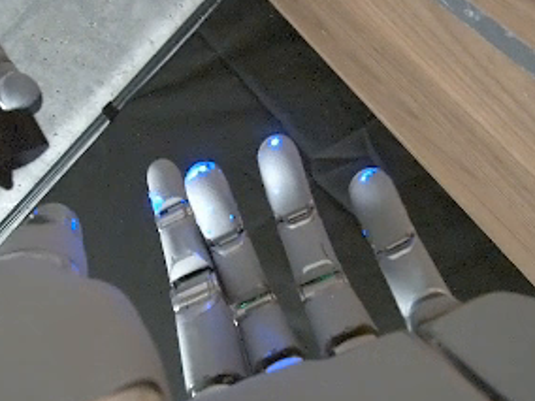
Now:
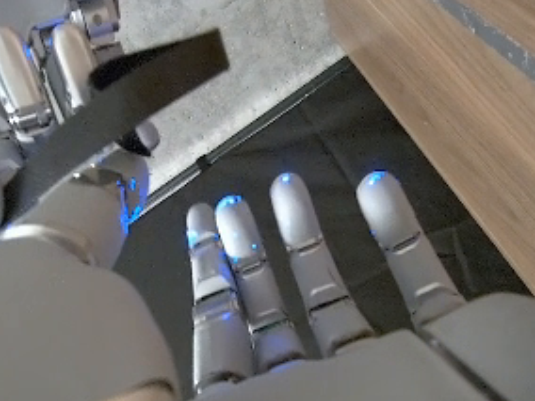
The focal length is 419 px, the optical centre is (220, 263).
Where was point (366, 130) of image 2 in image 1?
[268, 46]
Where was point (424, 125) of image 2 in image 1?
[323, 34]
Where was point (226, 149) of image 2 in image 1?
[132, 91]
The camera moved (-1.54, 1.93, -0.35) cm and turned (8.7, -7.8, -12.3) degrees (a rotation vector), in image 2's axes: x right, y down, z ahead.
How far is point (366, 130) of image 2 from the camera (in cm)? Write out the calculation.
Match in image 1: (268, 46)
Lens distortion: small, but non-square pixels can throw off triangulation
Depth by eye ≈ 70.6 cm
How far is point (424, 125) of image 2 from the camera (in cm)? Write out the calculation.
Match in image 1: (323, 34)
Lens distortion: small, but non-square pixels can throw off triangulation
Depth by eye ≈ 52.8 cm
